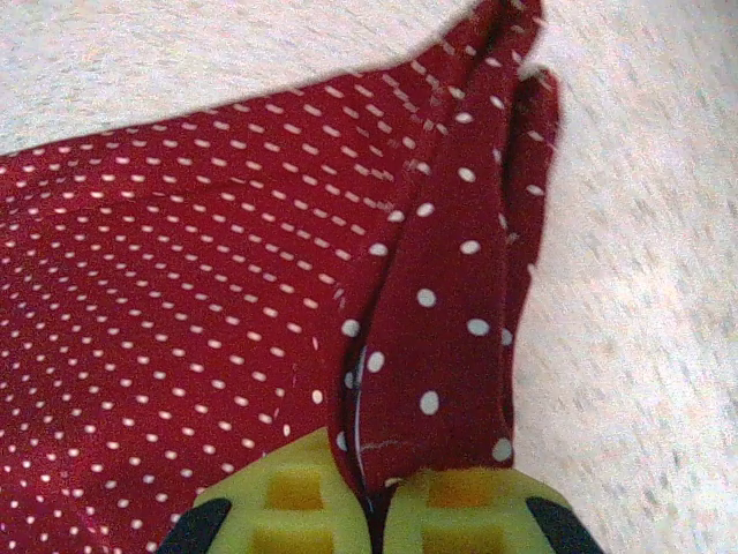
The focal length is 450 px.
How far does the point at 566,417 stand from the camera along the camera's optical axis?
16.8 cm

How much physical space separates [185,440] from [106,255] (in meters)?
0.10

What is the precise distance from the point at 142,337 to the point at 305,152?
11.3cm

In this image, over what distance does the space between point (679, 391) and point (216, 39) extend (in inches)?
11.44

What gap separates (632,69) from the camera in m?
0.19

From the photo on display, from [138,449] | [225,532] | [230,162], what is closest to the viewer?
[225,532]

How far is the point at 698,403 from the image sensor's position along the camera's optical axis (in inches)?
6.20

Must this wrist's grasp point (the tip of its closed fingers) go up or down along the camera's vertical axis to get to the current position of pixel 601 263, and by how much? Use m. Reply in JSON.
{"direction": "up", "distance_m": 0.042}

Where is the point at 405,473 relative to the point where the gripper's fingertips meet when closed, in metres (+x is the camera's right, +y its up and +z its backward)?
(0.004, 0.005, 0.023)

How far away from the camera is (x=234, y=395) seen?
18.9 centimetres

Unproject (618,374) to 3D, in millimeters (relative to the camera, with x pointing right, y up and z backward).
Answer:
(92, -34, -166)

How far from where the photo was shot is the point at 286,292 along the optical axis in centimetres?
19.7

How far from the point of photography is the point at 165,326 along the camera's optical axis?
0.21 metres

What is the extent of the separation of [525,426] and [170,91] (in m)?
0.26

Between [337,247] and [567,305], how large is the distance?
9.7cm

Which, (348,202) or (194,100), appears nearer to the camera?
(348,202)

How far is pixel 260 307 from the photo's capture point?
7.81 inches

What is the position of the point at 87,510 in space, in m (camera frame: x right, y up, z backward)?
(-0.118, -0.095, -0.185)

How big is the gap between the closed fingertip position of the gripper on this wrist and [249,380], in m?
0.11

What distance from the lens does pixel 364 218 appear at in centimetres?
19.7

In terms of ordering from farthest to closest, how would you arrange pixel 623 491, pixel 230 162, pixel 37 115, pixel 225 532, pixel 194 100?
pixel 37 115
pixel 194 100
pixel 230 162
pixel 623 491
pixel 225 532

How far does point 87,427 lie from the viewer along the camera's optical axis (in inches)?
7.75

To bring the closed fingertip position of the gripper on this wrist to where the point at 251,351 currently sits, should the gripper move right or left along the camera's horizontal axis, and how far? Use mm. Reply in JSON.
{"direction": "left", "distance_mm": 52}

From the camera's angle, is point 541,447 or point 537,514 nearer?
point 537,514

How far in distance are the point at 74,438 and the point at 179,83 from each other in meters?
0.20

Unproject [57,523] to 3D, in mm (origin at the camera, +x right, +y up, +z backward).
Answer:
(-136, -105, -194)

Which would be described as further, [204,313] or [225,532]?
[204,313]
